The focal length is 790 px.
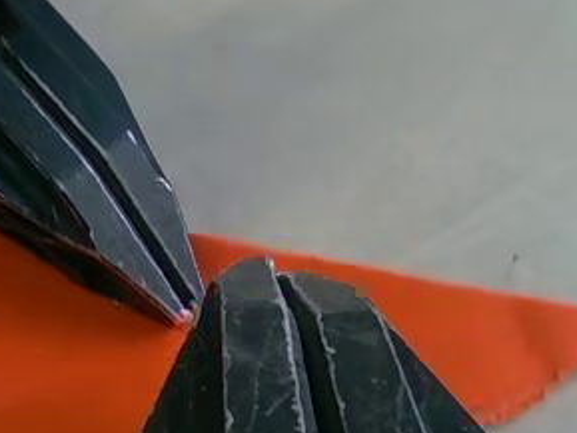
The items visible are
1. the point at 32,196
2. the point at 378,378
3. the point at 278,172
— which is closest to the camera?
the point at 378,378

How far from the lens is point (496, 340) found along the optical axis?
0.123m

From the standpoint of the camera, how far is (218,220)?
0.143m

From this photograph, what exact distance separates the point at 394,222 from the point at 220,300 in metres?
0.065

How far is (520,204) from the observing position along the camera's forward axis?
0.143 m

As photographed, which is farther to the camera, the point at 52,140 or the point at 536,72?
the point at 536,72

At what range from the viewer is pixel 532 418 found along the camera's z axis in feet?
0.378

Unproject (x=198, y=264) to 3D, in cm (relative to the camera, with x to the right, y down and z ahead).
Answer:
(-1.6, 0.8, 13.4)

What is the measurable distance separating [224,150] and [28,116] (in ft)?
0.154

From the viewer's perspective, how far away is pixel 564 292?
130mm

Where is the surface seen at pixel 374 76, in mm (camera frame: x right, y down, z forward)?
(18, -30, 170)

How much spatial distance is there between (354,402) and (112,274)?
6.3 cm

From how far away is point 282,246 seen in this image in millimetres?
138

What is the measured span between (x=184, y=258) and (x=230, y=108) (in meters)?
0.050

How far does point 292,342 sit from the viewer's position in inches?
2.93

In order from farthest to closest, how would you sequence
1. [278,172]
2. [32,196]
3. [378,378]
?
[278,172]
[32,196]
[378,378]

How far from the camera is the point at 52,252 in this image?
0.409 feet

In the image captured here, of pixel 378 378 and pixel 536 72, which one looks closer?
pixel 378 378

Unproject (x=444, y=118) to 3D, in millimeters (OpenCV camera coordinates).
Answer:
(31, -20, 160)

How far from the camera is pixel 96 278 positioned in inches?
4.94

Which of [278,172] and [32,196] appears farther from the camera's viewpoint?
[278,172]

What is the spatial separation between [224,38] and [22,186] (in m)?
0.078

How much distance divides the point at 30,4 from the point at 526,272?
93 millimetres
